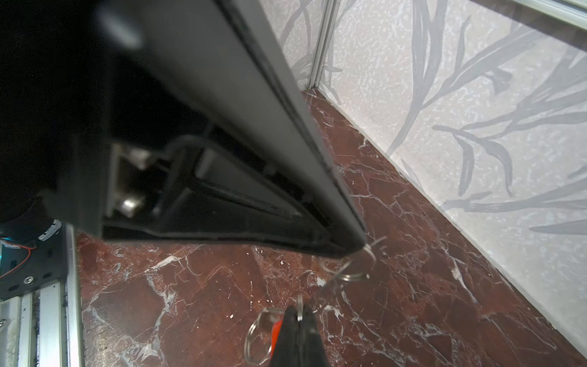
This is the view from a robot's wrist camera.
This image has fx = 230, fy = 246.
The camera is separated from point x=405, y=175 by 64.7 centimetres.
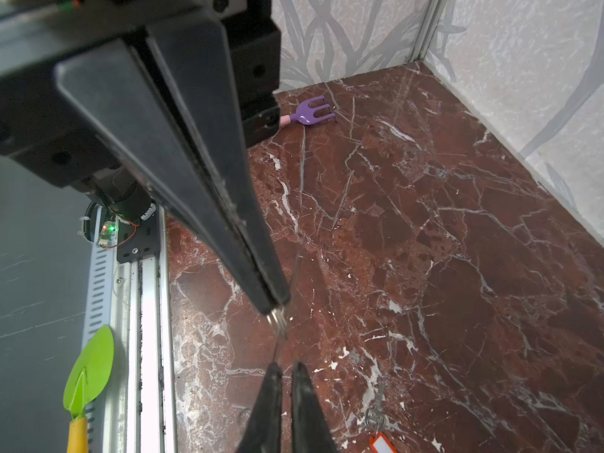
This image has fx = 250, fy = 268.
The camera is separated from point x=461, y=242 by 45.8 centimetres.
